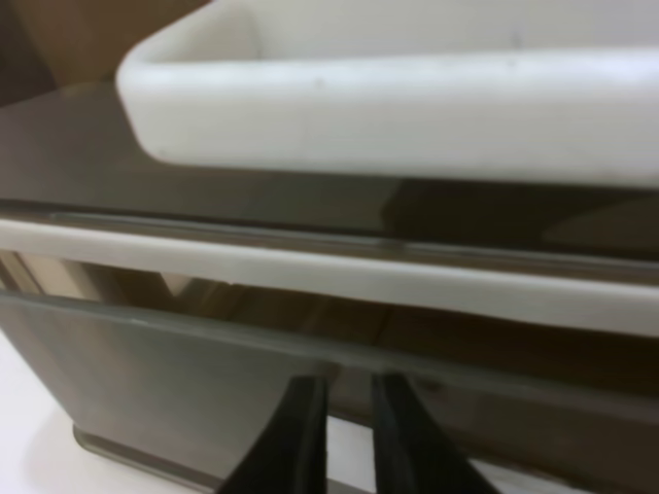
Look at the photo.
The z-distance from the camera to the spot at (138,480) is 21 cm.
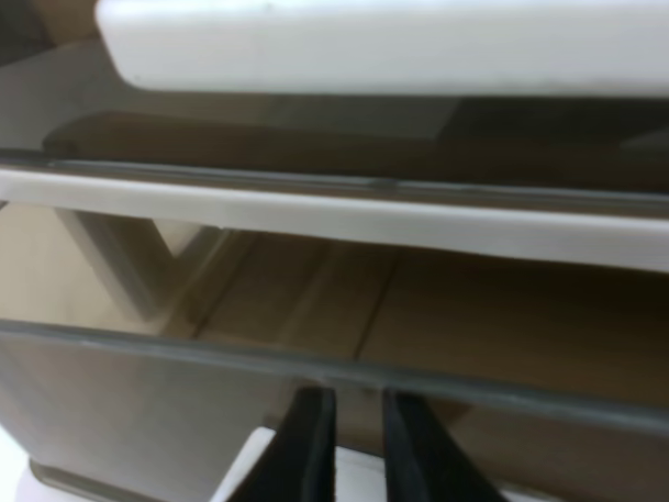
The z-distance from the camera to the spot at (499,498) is 8 cm.
